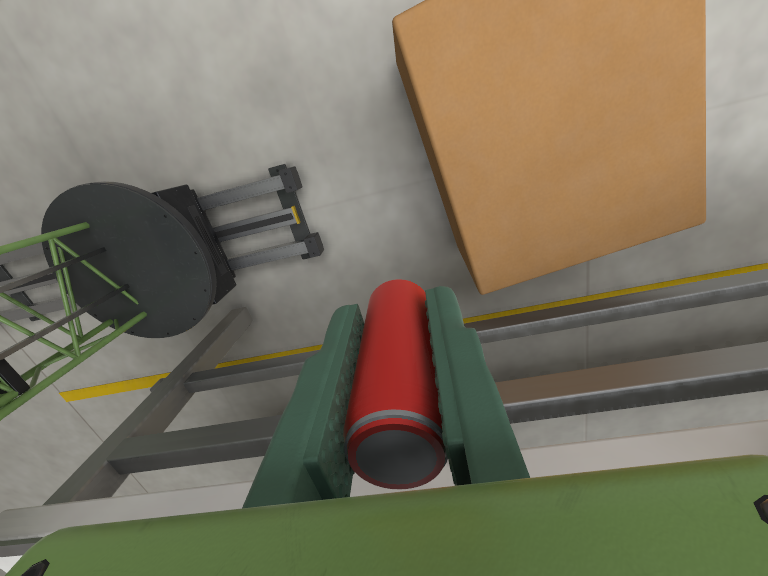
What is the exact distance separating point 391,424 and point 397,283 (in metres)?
0.072

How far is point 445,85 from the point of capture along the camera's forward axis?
61.6 centimetres

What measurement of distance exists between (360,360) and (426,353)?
0.021 m

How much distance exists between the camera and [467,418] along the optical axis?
0.067m

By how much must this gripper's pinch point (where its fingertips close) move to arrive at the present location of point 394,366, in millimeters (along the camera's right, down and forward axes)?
(-3, 15, -57)

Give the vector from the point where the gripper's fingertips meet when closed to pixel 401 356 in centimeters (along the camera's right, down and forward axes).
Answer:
(-0.1, 1.3, -5.3)

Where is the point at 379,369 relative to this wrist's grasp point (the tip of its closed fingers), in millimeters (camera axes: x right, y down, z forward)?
(-7, 16, -56)

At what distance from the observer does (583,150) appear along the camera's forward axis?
651mm

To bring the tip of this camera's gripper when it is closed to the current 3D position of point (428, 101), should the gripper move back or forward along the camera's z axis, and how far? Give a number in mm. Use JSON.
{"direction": "forward", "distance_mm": 483}

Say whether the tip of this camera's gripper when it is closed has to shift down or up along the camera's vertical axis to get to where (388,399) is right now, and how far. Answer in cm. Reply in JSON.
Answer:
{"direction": "down", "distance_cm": 2.0}

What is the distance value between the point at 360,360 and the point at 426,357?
21 mm

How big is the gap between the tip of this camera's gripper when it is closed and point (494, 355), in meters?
1.302

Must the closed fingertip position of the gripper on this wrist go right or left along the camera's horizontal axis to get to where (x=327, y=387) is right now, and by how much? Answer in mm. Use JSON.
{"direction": "left", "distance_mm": 22}

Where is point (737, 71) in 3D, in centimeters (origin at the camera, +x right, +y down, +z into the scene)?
(96.8, -59.3, 88.7)

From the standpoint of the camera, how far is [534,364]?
1346mm

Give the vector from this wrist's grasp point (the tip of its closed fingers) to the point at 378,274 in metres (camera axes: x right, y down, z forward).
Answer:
(-0.027, -0.057, 1.061)

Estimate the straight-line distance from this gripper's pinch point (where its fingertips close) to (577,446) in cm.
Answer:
44.2

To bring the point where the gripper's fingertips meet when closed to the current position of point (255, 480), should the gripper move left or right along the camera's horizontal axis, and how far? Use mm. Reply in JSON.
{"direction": "left", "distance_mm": 33}

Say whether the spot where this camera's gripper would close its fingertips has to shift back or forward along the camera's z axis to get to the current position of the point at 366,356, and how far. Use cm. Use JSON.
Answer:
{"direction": "back", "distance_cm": 4.7}

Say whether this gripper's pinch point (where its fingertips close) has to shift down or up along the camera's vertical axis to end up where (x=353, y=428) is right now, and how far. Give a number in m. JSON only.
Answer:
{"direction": "down", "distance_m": 0.027}
